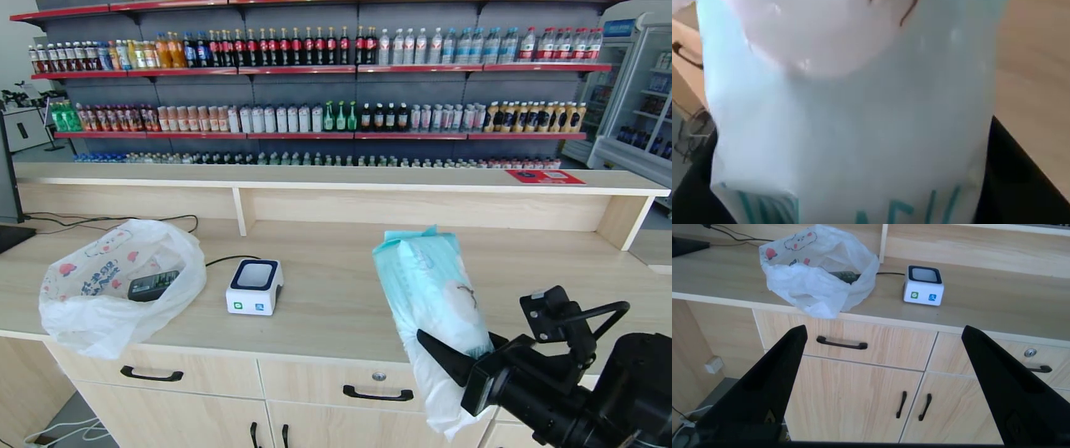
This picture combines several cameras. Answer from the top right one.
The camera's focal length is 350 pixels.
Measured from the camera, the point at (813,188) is 7 cm away.
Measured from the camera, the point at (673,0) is 49 cm away.
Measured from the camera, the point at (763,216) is 7 cm away.
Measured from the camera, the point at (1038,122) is 29 cm away.
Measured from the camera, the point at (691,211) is 7 cm away.
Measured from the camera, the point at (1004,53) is 34 cm away.
